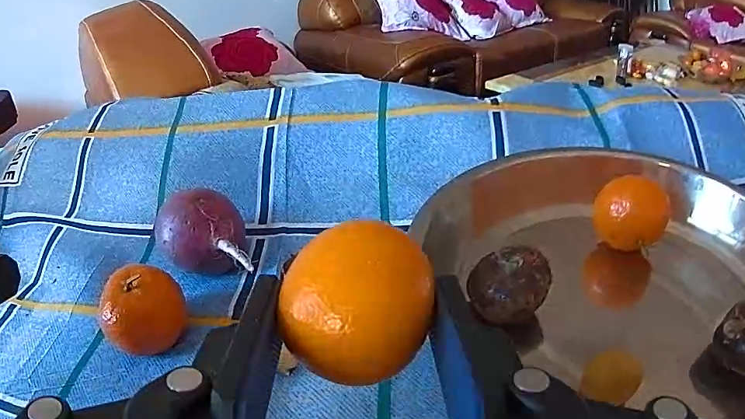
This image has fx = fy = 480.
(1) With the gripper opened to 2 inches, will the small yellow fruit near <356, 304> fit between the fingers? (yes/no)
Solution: Yes.
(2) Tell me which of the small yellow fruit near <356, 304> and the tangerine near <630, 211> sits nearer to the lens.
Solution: small yellow fruit
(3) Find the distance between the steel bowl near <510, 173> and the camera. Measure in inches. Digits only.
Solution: 11.2
